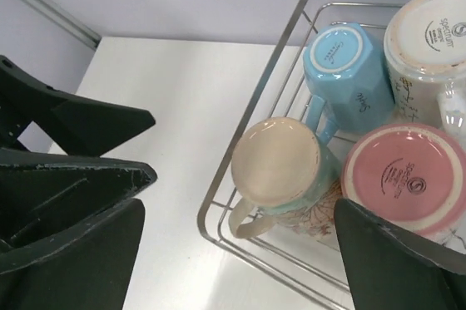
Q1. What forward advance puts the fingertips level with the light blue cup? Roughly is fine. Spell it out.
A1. Fifteen centimetres

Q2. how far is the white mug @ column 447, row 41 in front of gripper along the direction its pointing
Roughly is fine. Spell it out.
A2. Fourteen centimetres

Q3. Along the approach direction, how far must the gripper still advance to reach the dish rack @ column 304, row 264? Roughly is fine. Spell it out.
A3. Seven centimetres

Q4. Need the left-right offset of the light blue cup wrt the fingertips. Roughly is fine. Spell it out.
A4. Right: nine centimetres

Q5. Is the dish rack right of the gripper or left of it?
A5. Right

